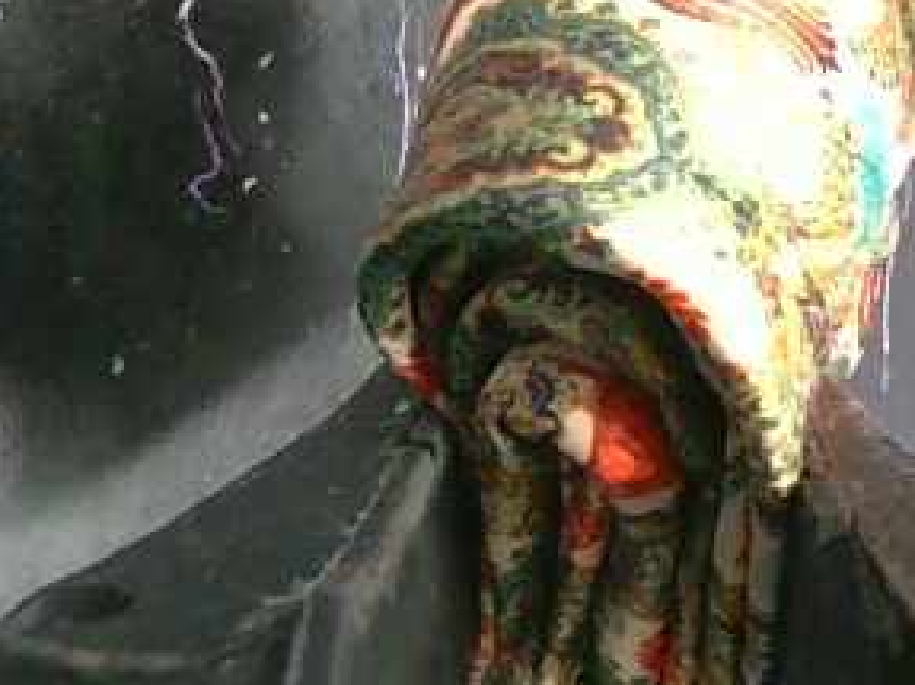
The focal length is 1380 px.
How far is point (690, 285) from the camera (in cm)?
9.2
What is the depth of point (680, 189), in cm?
9.5
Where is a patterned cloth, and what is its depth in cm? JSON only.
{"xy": [693, 46], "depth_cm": 10.3}
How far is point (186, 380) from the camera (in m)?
0.185
